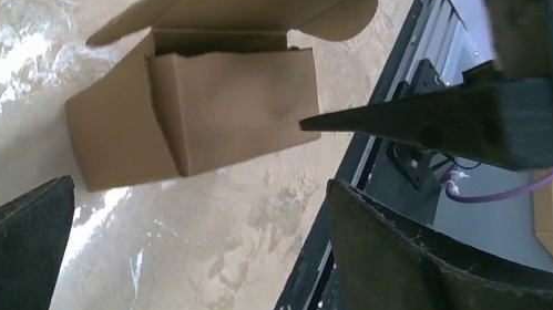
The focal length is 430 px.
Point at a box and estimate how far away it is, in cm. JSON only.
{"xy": [213, 93], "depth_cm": 20.9}
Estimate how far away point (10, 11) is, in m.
0.265
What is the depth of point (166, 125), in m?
0.199
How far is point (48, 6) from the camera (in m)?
0.282
